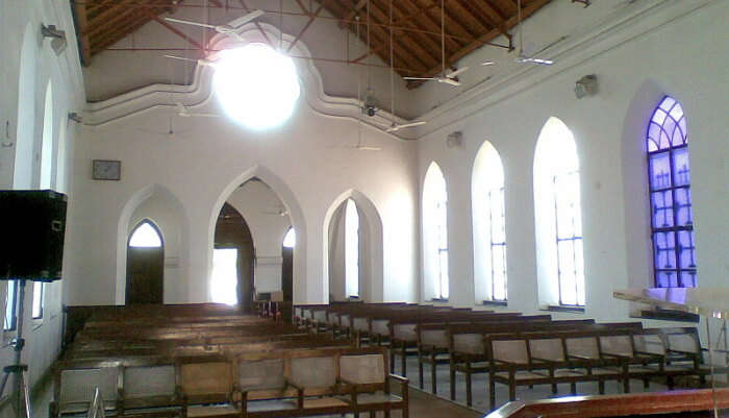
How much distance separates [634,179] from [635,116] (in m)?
0.90

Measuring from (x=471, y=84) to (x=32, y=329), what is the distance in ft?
29.8

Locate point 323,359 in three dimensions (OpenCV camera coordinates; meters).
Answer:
(-0.33, 1.20, 5.35)

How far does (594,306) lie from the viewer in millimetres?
10023

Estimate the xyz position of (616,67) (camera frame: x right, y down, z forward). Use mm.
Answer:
(3657, -2059, 9688)

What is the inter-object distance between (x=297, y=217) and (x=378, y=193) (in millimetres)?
1986

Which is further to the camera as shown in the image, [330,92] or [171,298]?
[171,298]

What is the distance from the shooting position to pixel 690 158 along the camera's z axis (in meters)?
8.36

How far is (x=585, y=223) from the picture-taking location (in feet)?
33.8

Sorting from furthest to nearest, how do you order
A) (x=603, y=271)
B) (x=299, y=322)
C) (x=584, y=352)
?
(x=299, y=322) > (x=603, y=271) > (x=584, y=352)

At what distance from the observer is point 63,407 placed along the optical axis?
453 cm

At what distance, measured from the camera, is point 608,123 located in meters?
9.80

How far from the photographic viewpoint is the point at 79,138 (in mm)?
13680

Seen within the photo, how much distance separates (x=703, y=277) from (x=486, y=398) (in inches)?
125

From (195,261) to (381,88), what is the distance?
19.8 ft

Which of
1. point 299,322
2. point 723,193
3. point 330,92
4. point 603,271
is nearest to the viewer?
point 723,193

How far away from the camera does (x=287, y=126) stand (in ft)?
49.5

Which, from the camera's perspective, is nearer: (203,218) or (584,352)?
(584,352)

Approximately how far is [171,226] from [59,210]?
14.7m

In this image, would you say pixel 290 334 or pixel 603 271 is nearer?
pixel 290 334

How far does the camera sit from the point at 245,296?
21062 millimetres

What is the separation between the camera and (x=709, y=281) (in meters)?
7.98

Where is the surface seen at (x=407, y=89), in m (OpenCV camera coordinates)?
(1.06, -2.95, 16.39)
